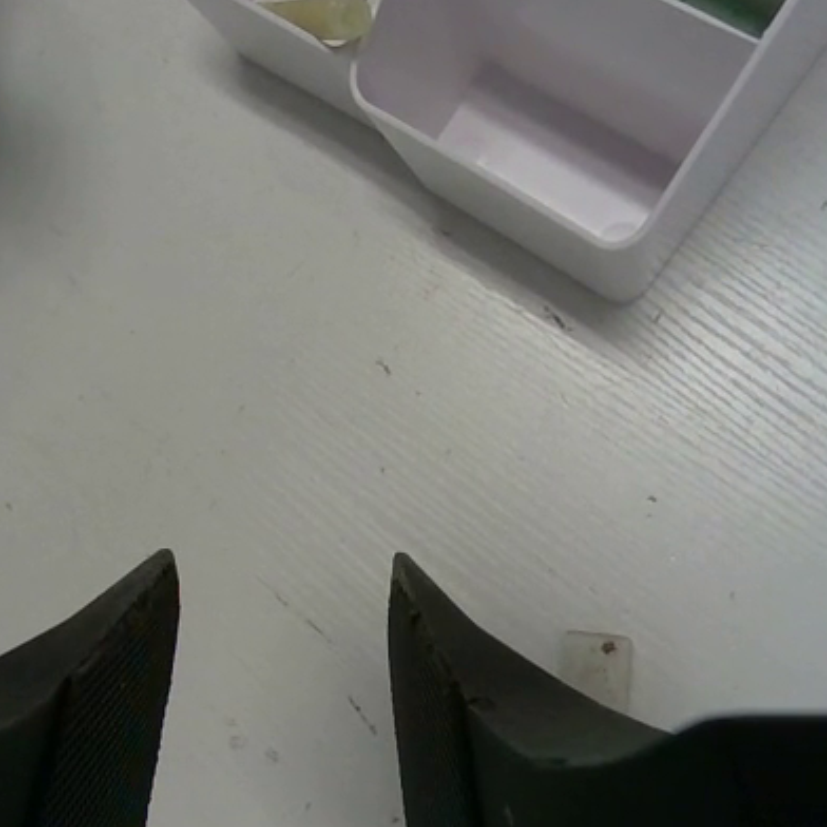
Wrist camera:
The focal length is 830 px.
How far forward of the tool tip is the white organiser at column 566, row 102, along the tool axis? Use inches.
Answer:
7.4 inches
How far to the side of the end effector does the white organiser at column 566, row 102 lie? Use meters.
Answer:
0.087 meters right
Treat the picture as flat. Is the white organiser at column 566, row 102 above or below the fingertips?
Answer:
above
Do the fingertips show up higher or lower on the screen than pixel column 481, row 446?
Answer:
lower
